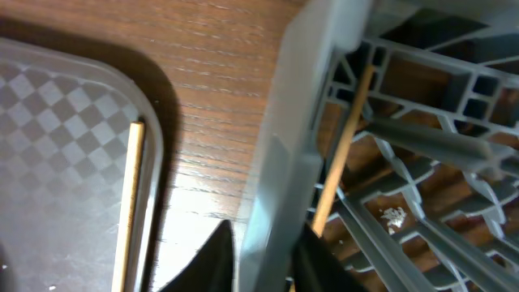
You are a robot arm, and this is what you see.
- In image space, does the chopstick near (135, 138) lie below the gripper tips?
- No
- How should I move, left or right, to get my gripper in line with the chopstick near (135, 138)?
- Left
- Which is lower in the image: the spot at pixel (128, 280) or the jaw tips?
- The spot at pixel (128, 280)
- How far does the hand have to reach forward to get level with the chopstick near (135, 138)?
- ~3 in
